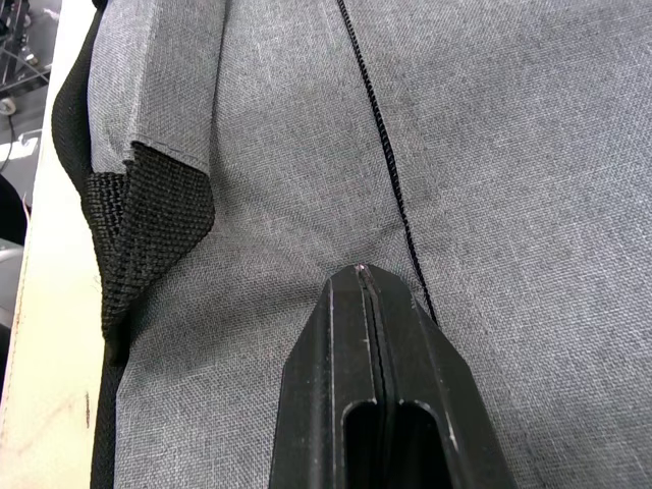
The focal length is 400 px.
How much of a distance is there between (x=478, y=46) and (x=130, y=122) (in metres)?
0.085

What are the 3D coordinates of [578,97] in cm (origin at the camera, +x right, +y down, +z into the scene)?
(5.6, -3.3, 8.8)

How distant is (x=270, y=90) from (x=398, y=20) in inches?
1.50

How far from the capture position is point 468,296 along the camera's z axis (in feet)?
0.279

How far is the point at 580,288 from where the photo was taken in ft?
0.259

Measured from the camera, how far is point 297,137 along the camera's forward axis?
0.347 feet

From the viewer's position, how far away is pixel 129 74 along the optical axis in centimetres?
10.1

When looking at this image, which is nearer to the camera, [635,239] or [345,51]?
[635,239]

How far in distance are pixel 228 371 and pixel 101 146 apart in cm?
6.7

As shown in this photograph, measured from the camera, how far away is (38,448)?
0.114 m

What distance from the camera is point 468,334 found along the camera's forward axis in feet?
0.269

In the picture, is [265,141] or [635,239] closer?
[635,239]

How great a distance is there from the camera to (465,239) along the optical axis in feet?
0.292

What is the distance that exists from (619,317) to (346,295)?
0.168 feet

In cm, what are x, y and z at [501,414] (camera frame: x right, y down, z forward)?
(3.3, 3.2, 7.6)

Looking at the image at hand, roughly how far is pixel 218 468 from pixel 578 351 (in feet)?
0.244

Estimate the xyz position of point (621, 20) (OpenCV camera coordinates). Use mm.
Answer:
(66, -50, 88)

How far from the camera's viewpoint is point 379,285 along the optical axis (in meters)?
0.078

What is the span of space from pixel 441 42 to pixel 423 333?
0.073 m

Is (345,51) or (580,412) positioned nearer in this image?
(580,412)

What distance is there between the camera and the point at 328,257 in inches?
3.86
